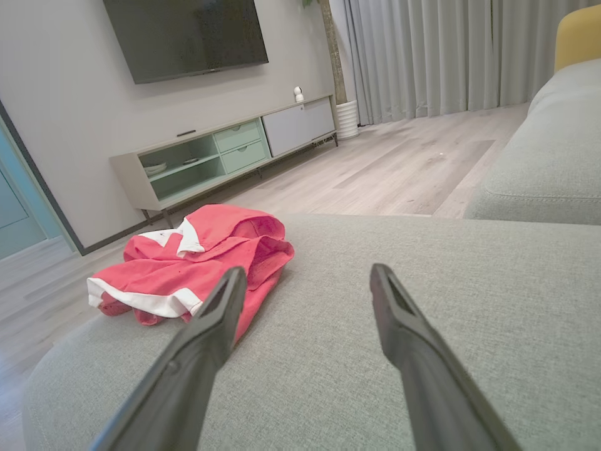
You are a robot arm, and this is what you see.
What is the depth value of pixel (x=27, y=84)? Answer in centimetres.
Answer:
166.6 cm
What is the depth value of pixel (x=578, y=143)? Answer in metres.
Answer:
0.570 m
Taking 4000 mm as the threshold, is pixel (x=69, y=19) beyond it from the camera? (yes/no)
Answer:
no
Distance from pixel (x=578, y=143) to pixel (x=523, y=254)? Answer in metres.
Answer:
0.458 m
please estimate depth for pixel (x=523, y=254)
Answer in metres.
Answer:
0.287 m
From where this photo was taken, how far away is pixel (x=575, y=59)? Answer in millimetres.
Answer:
2034 mm
